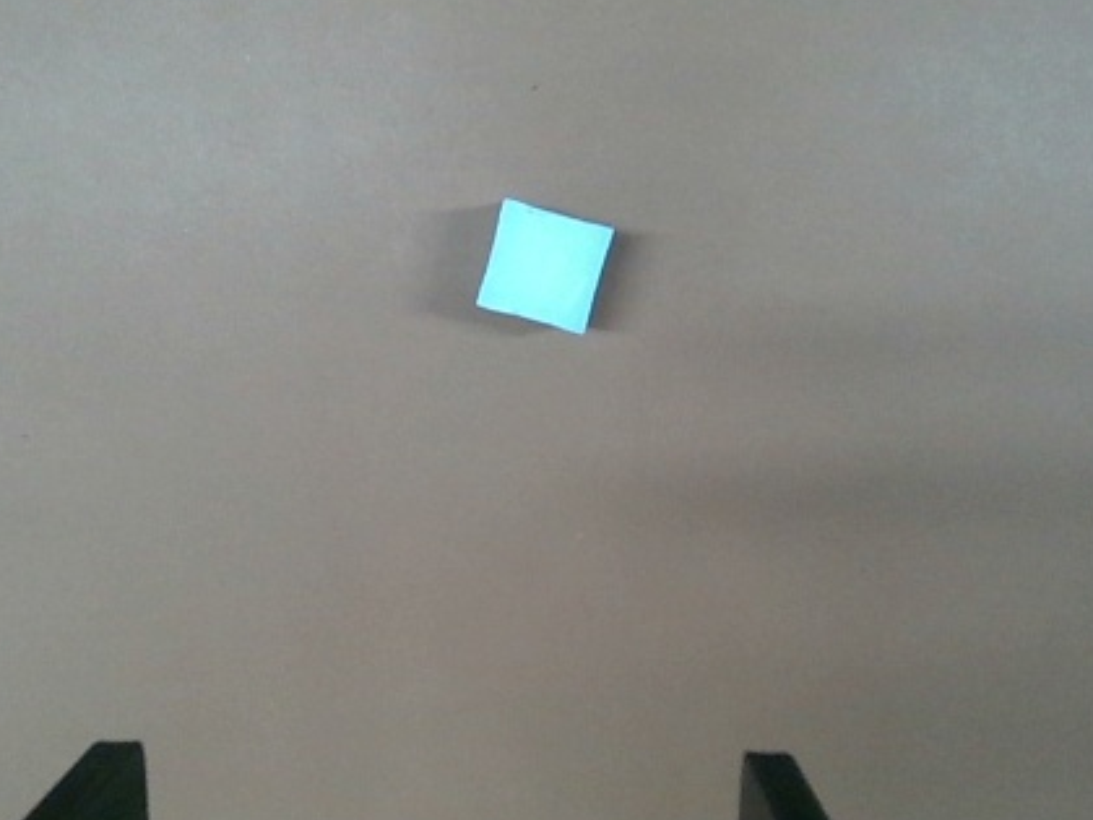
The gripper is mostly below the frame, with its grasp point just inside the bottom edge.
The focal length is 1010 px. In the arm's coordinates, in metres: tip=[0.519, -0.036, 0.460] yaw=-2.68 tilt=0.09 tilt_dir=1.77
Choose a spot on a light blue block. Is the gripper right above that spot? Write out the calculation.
Light blue block: at (547, 259)
Going straight down, the gripper lands at: (507, 403)
Error right in the picture ≈ 0.026 m
Error up in the picture ≈ 0.085 m
Picture right, in the arm's axes = (cos(yaw), sin(yaw)) = (cos(-2.68), sin(-2.68)) = (-0.895, -0.445)
Picture up, in the arm's axes = (-sin(yaw), cos(yaw)) = (0.445, -0.895)
Move = error right × picture right + error up × picture up = 0.026 × (-0.895, -0.445) + 0.085 × (0.445, -0.895) = (0.015, -0.088) m
New position = tip + move = (0.519, -0.036) + (0.015, -0.088) = (0.534, -0.124) m
Length of the move = √(0.015² + (-0.088)²) = 0.089 m
Lined up (within 0.02 m)? 0.089 ≥ 0.02, so no
